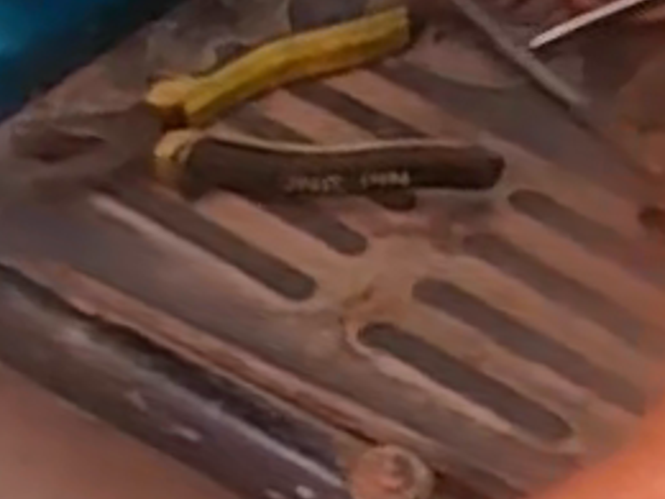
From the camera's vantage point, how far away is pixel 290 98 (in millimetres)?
714

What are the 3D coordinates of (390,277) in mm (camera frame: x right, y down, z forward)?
(22, 10, 633)

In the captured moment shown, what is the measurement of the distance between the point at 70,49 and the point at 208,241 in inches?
4.77

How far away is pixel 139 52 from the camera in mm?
736

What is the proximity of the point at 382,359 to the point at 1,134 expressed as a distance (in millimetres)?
194

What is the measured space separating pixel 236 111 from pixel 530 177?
12.9cm

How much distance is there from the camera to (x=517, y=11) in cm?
76.2

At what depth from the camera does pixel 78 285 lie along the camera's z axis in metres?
0.630

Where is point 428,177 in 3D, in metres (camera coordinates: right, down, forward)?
(0.037, -0.028, 0.646)

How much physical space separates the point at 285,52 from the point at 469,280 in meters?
0.142

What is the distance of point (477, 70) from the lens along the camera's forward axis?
0.716m

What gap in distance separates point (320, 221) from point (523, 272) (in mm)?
80

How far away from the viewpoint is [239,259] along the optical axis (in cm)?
63.2

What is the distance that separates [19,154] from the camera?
26.17 inches

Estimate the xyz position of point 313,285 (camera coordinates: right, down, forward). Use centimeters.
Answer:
(-0.7, 1.3, 62.7)

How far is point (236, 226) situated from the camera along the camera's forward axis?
641mm

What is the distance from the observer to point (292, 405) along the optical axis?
58.7 centimetres
